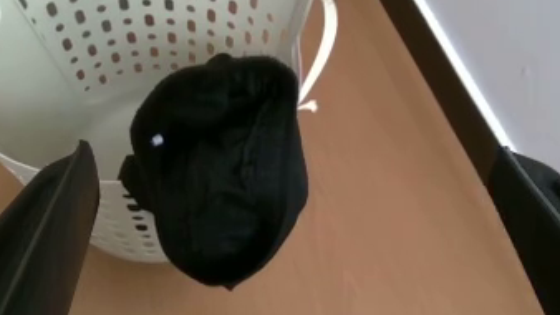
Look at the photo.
Question: Who's farther from the camera here, the surface at <527, 87> or the surface at <292, 121>?
Answer: I think the surface at <527, 87>.

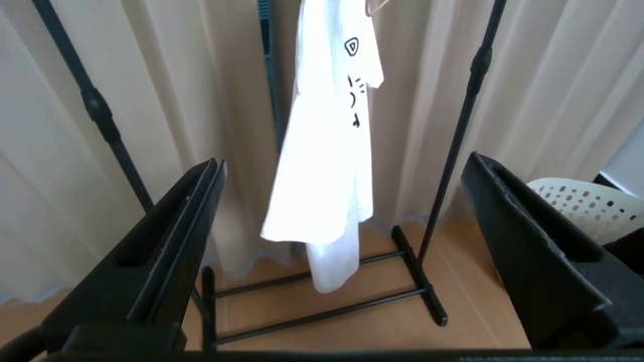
Question: Who's farther from the camera here, the surface at <437, 143> or the surface at <53, 161>?
Answer: I think the surface at <437, 143>.

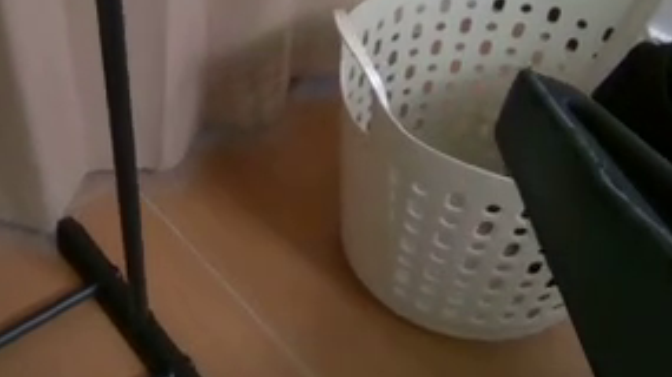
Question: Who's farther from the camera here, the surface at <36, 217> or the surface at <182, 187>?
Answer: I think the surface at <182, 187>.

